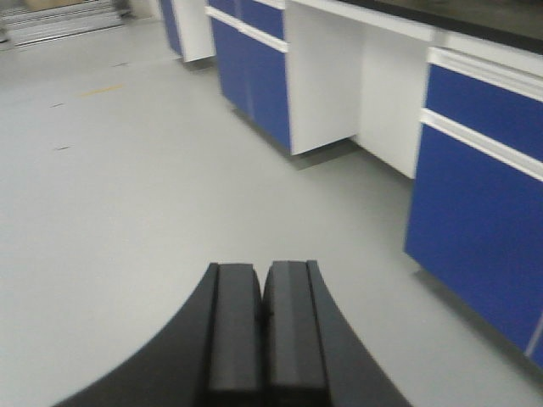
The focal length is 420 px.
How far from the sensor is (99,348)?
1141mm

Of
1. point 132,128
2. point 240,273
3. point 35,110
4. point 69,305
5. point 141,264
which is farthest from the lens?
point 35,110

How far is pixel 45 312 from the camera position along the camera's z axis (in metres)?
1.261

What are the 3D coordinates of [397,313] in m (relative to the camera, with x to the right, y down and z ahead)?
(0.374, 0.355, 1.160)

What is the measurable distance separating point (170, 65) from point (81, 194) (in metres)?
1.562

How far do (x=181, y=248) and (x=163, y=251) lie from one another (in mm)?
60

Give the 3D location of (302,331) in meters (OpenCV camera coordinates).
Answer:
(0.009, 0.032, 0.091)

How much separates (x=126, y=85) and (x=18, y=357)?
1992 millimetres

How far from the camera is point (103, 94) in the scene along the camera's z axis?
8.759 feet

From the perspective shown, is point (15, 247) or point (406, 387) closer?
point (406, 387)

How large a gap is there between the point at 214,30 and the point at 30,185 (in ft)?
3.676

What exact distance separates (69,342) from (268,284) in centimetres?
124.2

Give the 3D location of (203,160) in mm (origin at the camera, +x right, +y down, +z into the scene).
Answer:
(-267, -109, 1911)

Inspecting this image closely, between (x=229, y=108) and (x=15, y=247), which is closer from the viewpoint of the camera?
(x=15, y=247)

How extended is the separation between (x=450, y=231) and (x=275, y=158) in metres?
0.966

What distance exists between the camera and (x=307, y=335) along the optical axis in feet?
0.293

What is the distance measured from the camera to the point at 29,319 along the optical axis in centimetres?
124.4

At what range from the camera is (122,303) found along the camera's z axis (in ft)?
4.150

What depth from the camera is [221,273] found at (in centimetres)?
11.2

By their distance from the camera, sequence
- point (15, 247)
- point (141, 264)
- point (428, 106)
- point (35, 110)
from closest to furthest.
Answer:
point (428, 106) → point (141, 264) → point (15, 247) → point (35, 110)

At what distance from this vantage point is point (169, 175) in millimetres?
1824

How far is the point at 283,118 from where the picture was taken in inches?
66.68

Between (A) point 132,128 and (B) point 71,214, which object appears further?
(A) point 132,128
